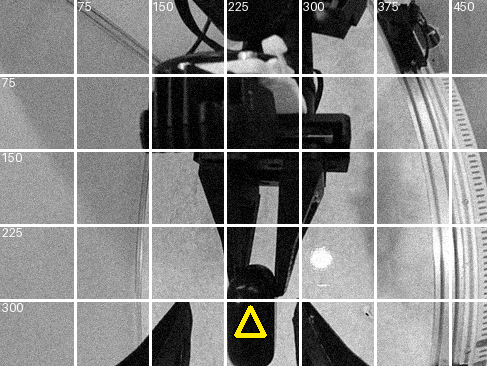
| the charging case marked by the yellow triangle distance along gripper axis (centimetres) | 1.7 |
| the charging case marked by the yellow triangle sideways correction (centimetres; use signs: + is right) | +0.4 |
